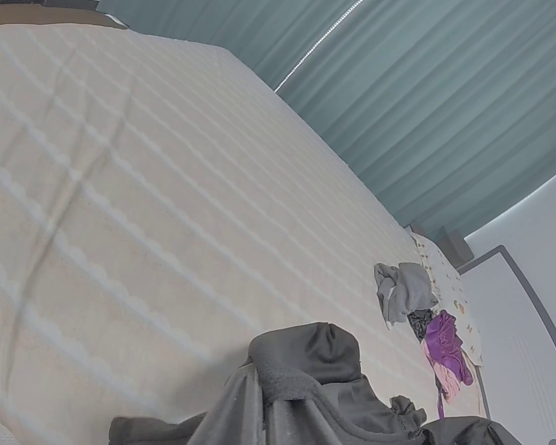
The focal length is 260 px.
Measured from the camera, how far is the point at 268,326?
35.7cm

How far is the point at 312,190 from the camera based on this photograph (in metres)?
0.777

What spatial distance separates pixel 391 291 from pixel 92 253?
0.673m

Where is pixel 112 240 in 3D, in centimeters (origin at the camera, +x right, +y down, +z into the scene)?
(-19.2, 1.9, 26.9)

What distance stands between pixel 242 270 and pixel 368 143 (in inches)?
59.82

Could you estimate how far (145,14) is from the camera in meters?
1.457

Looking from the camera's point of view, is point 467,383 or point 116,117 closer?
point 116,117

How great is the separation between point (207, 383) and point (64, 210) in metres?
0.253

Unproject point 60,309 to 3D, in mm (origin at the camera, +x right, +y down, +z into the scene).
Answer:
(-203, 79, 189)

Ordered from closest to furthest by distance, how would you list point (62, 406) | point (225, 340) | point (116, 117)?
point (62, 406) < point (225, 340) < point (116, 117)

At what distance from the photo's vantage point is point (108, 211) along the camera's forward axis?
0.284m

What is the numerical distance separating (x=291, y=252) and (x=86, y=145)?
1.295 ft

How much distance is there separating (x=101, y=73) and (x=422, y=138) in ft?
5.581

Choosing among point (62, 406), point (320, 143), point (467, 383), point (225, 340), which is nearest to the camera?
point (62, 406)

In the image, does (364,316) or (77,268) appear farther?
(364,316)

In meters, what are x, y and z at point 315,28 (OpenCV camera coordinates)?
(0.232, -1.148, 1.346)

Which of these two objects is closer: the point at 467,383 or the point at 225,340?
the point at 225,340

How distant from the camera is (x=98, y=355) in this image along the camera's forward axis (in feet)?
0.628

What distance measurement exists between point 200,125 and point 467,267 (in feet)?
5.839

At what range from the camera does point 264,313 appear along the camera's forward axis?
367mm

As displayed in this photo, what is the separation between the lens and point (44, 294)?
0.184m

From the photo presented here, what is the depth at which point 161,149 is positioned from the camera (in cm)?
42.0

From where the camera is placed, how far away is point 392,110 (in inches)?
58.46
